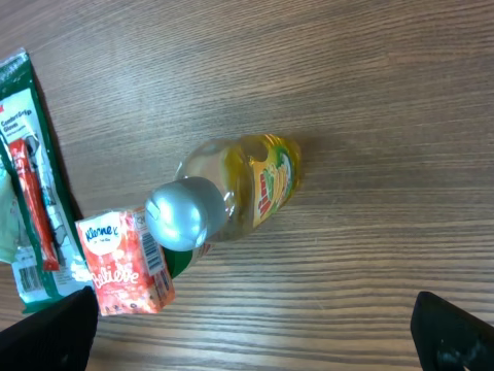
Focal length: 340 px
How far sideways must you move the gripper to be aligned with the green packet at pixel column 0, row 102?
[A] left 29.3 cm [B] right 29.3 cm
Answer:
[A]
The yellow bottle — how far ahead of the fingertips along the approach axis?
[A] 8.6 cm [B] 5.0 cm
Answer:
[A]
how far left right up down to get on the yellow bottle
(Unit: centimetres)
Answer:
left 0.9 cm / up 0.4 cm
